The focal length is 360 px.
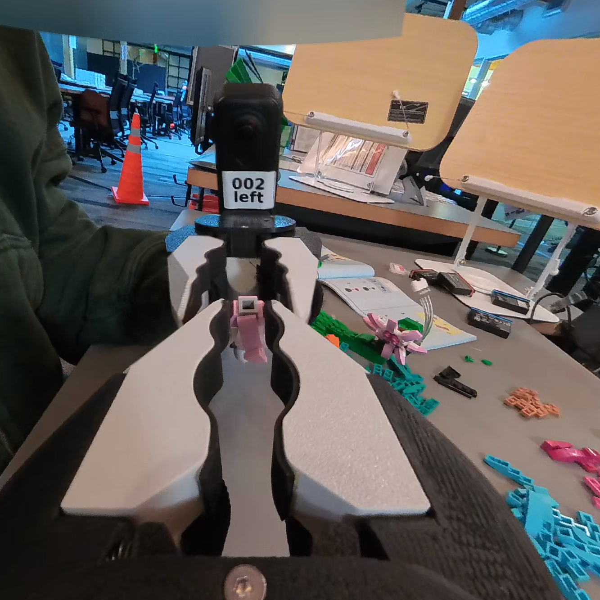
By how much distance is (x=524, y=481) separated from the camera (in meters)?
0.28

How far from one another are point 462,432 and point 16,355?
0.35 metres

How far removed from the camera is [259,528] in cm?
19.5

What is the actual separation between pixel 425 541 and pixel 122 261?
0.30 meters

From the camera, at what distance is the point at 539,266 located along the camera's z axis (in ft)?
12.45

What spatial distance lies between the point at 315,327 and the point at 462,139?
1.714 feet

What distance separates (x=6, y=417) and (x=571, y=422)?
0.49 meters

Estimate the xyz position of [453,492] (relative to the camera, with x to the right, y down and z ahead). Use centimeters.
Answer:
(2.7, 3.6, 6.8)

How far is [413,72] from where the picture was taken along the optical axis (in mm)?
793

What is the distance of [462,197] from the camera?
2775 millimetres

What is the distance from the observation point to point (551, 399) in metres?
0.42

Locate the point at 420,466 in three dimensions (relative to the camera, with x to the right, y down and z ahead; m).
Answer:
(0.023, 0.033, 0.072)

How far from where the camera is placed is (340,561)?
5.1cm

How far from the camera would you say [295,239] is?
24.0cm

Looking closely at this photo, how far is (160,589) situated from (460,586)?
0.04 m

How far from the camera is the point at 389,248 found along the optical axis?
838 millimetres

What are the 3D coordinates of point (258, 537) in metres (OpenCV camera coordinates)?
(-0.024, 0.134, 0.190)
